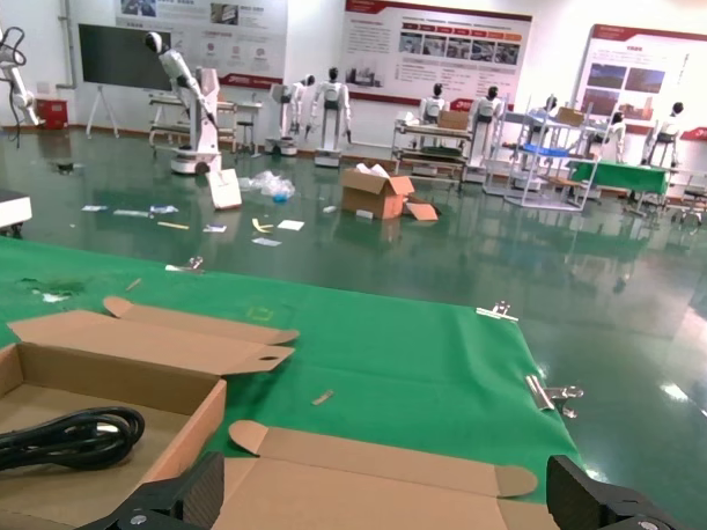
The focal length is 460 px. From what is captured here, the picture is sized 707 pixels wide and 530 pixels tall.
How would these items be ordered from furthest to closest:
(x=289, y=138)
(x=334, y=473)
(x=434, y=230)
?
(x=289, y=138), (x=434, y=230), (x=334, y=473)

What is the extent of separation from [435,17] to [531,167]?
239.2 cm

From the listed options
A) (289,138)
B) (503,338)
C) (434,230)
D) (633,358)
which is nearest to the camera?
(503,338)

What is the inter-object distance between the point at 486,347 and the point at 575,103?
6.456m

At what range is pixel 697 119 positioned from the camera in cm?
575.1

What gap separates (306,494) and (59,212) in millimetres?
3995

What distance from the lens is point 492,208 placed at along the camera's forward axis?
17.254 ft

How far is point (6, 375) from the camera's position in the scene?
47.9cm

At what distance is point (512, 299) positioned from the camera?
290.9 cm

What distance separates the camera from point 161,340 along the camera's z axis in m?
0.569

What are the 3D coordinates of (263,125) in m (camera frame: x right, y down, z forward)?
(-1.321, -2.043, 6.680)

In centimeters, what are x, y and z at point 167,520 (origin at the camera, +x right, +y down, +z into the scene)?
(-4.2, 5.7, 10.1)

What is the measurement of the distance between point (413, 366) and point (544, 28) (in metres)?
6.622

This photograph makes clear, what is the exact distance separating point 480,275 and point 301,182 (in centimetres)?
294.0

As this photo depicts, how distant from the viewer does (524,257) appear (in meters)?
3.737

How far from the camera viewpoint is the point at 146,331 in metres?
0.604

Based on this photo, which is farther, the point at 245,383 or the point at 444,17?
the point at 444,17

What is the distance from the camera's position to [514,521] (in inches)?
14.79

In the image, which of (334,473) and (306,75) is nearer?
(334,473)

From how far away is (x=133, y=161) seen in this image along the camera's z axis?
18.257 ft

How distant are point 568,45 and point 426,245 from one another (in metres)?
4.079

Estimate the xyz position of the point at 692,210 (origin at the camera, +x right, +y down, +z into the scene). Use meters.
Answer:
(4.433, -0.719, 5.819)

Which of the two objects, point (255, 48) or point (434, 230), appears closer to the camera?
point (434, 230)
